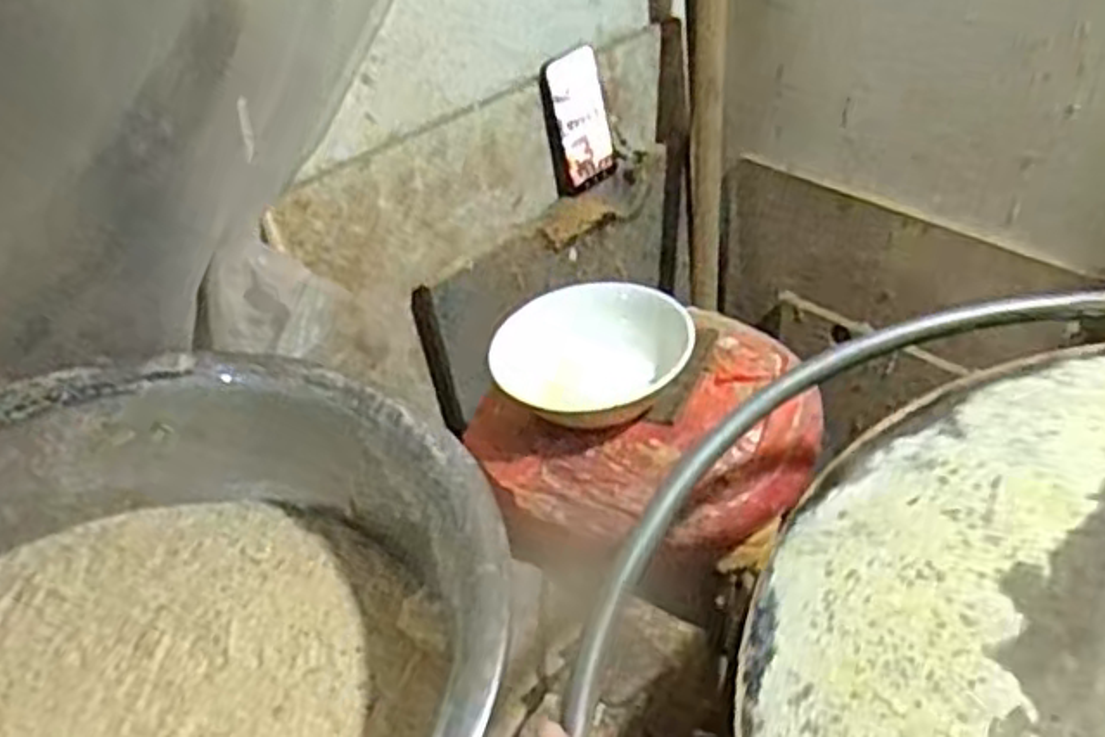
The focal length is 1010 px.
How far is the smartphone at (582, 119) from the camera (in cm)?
118.8
